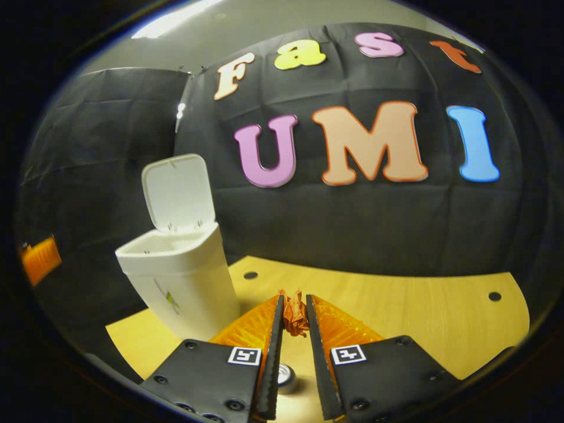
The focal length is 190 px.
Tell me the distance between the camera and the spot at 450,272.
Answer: I'd say 46.3 centimetres.
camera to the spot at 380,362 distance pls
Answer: About 4.5 centimetres from the camera.
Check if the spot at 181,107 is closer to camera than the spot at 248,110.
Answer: no
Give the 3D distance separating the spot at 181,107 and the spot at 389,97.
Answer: Looks like 113.8 centimetres.
